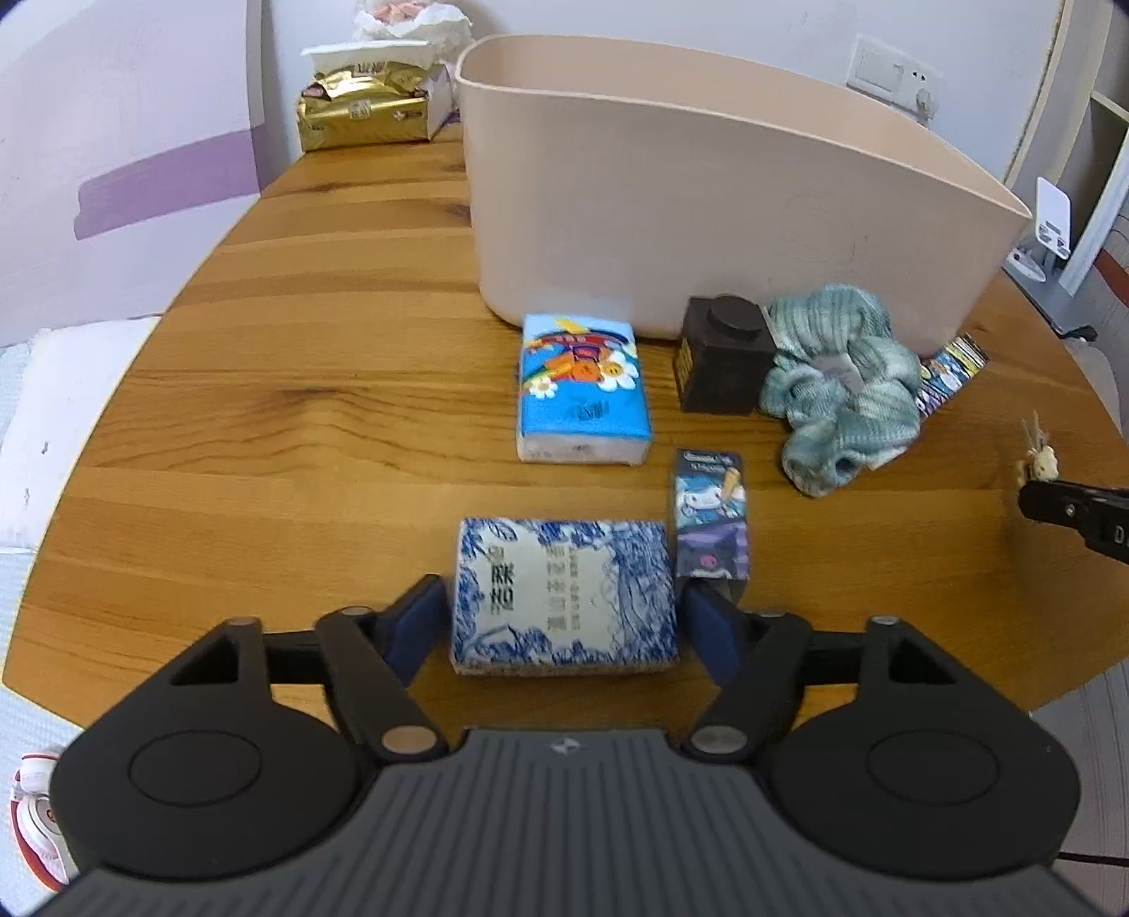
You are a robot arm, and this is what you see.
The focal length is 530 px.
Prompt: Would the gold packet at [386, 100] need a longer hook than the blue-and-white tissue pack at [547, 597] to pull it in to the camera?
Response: Yes

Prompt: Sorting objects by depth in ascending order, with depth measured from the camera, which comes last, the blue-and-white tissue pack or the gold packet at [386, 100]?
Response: The gold packet

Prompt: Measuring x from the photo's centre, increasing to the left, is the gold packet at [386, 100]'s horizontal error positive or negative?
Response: Positive

